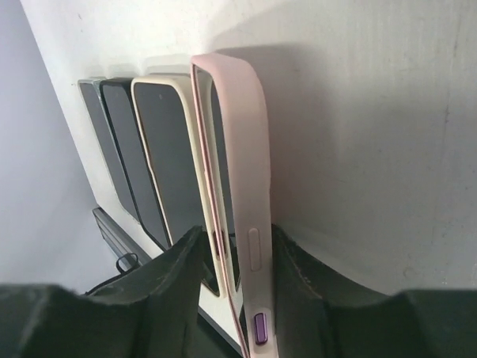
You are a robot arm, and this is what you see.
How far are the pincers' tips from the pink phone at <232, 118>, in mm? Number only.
67
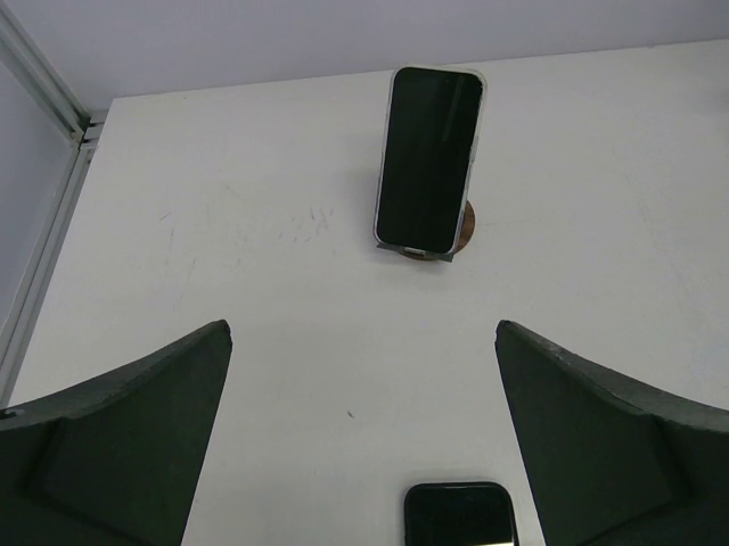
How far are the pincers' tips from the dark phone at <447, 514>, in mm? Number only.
221
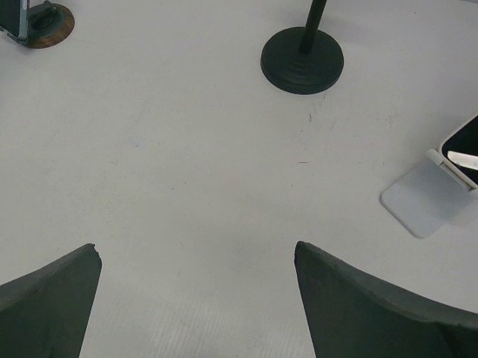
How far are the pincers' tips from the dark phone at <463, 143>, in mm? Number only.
301
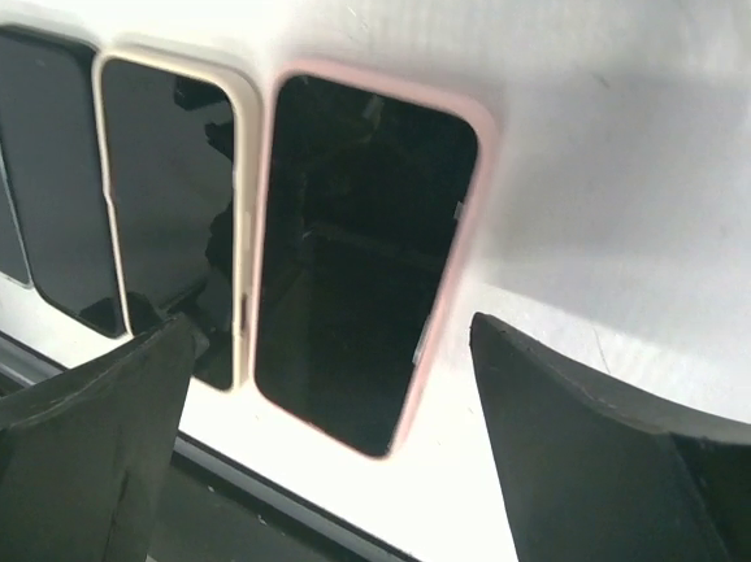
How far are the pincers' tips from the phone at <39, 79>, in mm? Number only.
172
